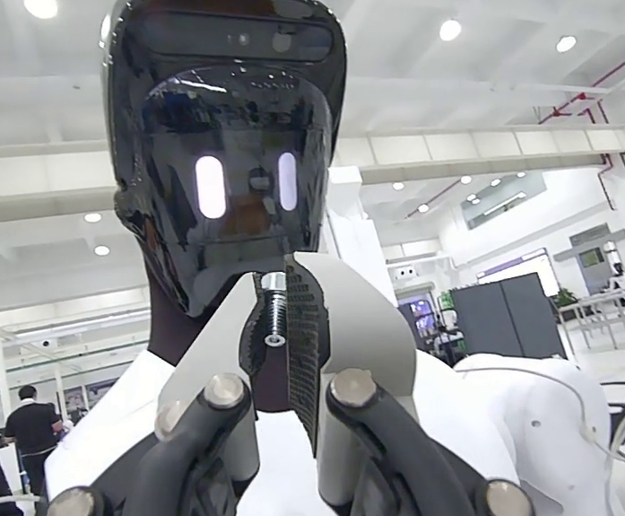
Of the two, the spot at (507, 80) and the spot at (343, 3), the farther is the spot at (507, 80).
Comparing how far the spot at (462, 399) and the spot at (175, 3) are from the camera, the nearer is the spot at (175, 3).
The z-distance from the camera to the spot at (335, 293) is 11 cm.
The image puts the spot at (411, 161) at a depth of 556 cm.
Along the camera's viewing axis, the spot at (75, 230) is 509 cm out.
